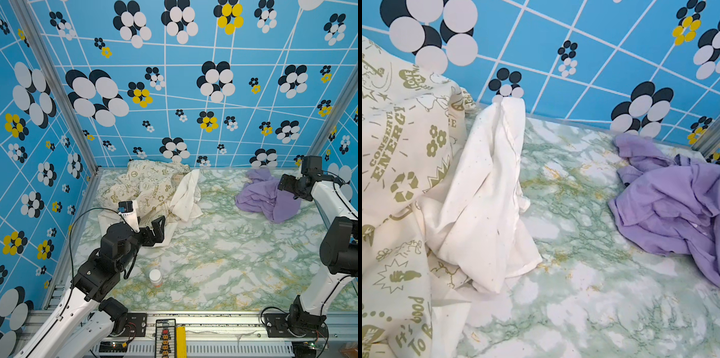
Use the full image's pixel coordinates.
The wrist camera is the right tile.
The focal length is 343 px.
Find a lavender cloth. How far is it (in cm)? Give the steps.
Location: (684, 211)
Opposite edges: (666, 255), (699, 159)
Size in pixels = √((699 - 666)² + (255 - 159)²) = 102 px
Physical size ≈ 19.0 cm
Distance from the camera = focal length · physical size / size in pixels = 343 · 19.0 / 102 = 63.9 cm
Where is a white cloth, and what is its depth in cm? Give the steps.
Location: (487, 206)
Opposite edges: (469, 135), (485, 292)
Size in pixels = √((485 - 469)² + (292 - 135)²) = 158 px
Physical size ≈ 17.6 cm
Distance from the camera = focal length · physical size / size in pixels = 343 · 17.6 / 158 = 38.2 cm
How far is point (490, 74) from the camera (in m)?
0.65
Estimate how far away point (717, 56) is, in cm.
73.0
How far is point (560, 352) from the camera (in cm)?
39.7
